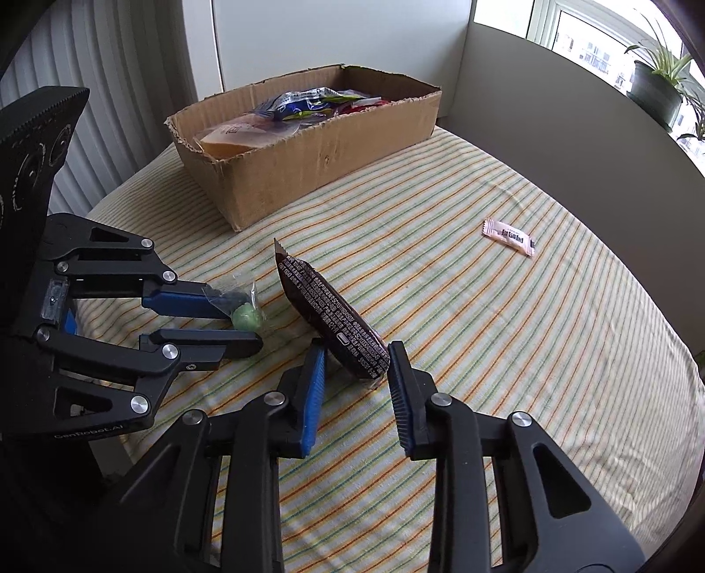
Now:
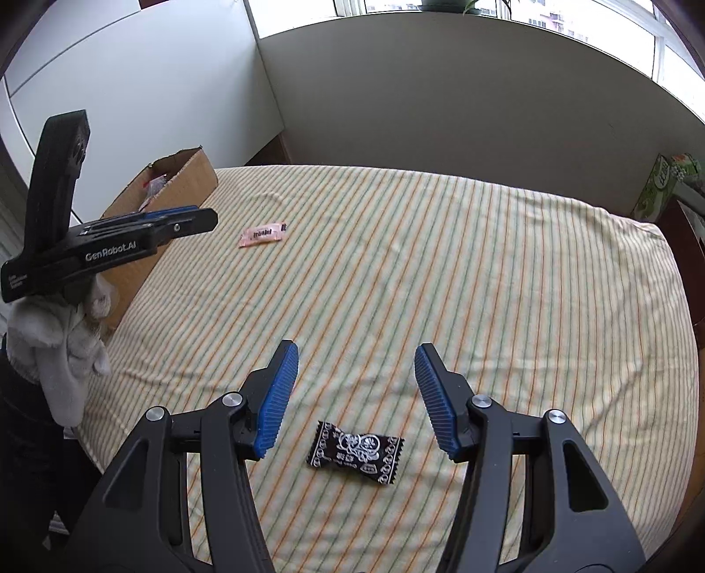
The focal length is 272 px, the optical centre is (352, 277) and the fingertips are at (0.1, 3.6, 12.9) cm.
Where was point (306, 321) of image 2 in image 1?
[555, 366]
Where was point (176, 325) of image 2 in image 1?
[383, 289]
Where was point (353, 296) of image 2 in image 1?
[588, 359]
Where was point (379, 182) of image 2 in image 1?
[600, 252]
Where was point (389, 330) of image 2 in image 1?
[603, 403]
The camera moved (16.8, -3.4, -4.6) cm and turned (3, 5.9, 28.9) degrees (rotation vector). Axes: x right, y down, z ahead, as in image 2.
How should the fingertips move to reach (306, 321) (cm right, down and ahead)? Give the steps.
Same point in image 1: (555, 366)
Lens distortion: too large to triangulate
Depth by eye ≈ 19.4 cm
Right of the camera = (x − centre x) × depth ÷ focal length = (306 − 352) × 19.4 ÷ 272 = -3.3 cm
Down from the camera = (y − centre y) × depth ÷ focal length = (321 − 277) × 19.4 ÷ 272 = 3.1 cm
From the fingertips = (right, down, depth) − fingertips = (-3.3, 3.1, 19.4) − (0.1, 3.6, 12.9) = (-3.4, -0.5, 6.5) cm
Between the fingers? no
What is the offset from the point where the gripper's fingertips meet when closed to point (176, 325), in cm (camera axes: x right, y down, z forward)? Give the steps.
Same point in image 1: (383, 289)
Lens distortion: too large to triangulate
Depth by eye ≈ 21.1 cm
Right of the camera ≈ -16.5 cm
Down from the camera ≈ 4.5 cm
From the fingertips = (right, down, depth) − fingertips = (-16.5, 4.5, 21.1) − (0.1, 3.6, 12.9) = (-16.6, 0.9, 8.2) cm
Between the fingers? no
